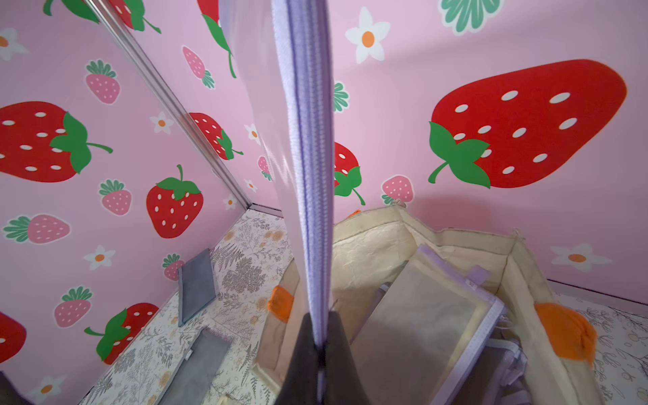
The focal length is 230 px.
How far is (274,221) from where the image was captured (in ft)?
2.56

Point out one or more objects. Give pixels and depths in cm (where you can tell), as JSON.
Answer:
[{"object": "grey pouch", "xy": [197, 368], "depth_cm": 51.8}, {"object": "clear pencil pouch", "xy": [308, 176]}]

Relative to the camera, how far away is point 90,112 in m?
0.57

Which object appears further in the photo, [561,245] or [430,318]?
[561,245]

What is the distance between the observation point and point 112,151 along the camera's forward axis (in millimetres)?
613

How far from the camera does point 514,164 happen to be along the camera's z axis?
317mm

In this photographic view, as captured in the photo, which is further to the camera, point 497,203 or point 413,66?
point 497,203

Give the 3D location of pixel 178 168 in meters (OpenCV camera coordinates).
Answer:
(-0.466, -0.091, 0.745)

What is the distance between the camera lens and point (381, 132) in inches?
15.66

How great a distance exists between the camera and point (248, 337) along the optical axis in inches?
20.64

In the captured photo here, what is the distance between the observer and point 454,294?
28.5 centimetres

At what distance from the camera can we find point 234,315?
0.58 metres

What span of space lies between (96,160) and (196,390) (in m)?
0.58

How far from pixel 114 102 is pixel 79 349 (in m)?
0.62

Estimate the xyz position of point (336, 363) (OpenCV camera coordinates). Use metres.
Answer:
(0.005, 0.046, 0.067)

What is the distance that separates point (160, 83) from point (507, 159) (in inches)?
33.27

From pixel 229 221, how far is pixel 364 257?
0.68 metres

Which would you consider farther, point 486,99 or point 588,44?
point 486,99
